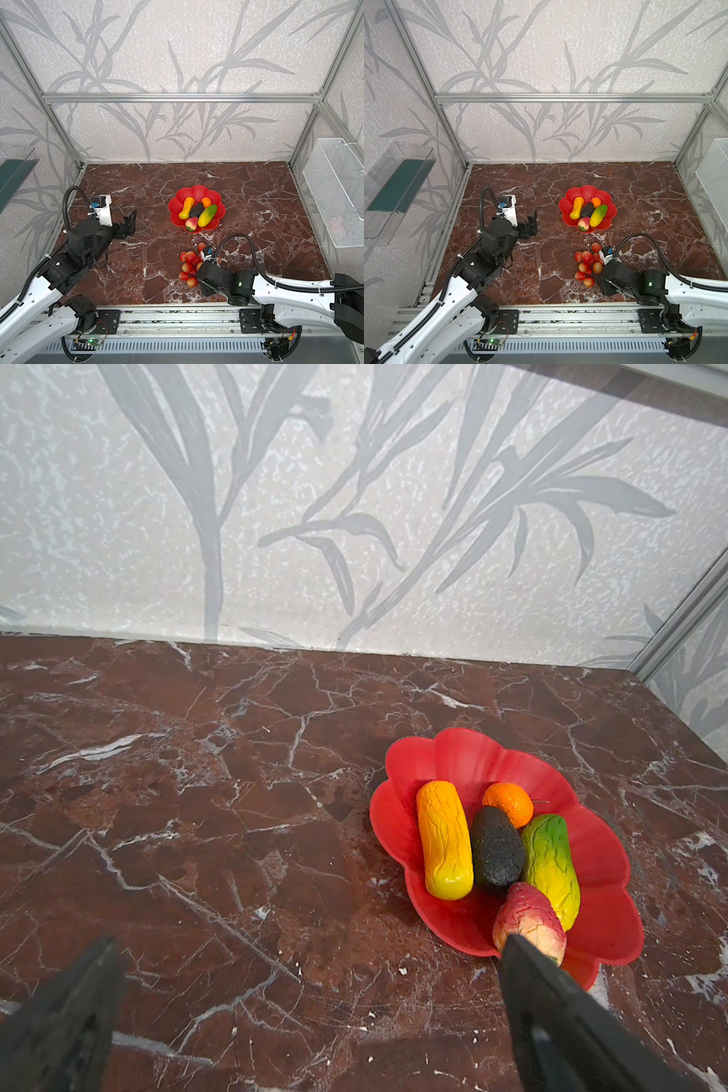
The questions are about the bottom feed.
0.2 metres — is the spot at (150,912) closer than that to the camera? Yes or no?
no
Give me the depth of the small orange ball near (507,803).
0.447 metres
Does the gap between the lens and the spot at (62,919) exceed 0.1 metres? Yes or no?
yes
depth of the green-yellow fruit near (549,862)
0.401 metres
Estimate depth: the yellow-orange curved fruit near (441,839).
0.399 metres
